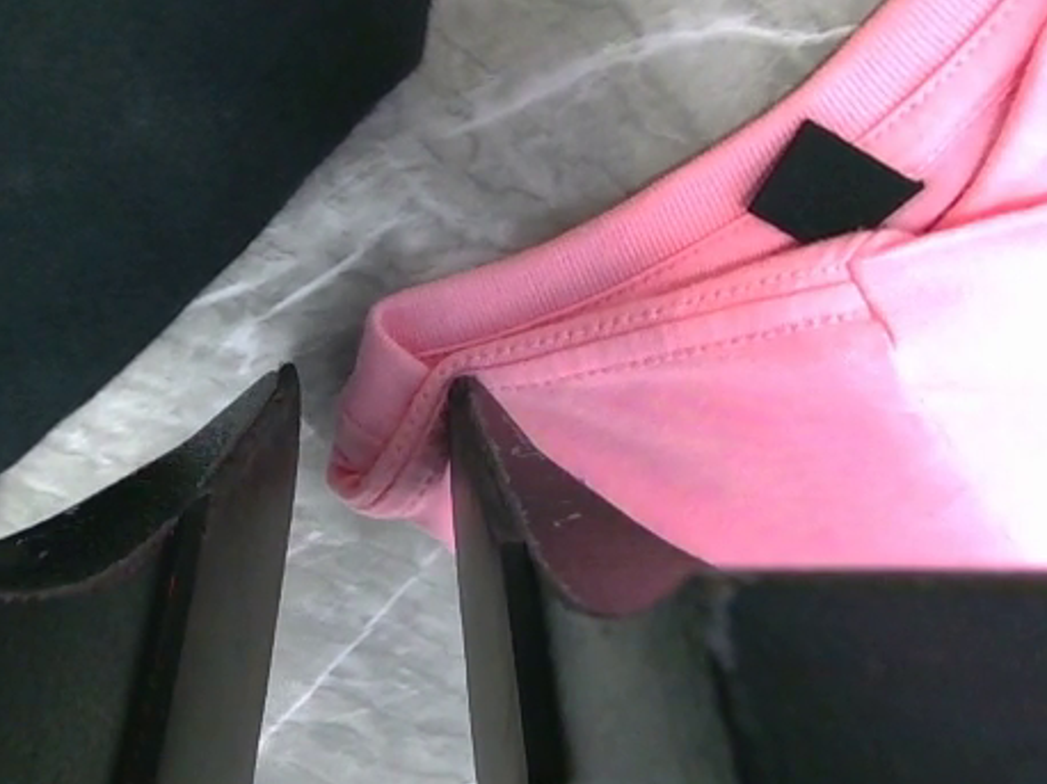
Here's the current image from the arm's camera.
The small black tag measures 1.8 centimeters across.
Measured from the camera, the pink cloth is 14.0 centimeters away.
The small black tag is at a depth of 13.1 centimeters.
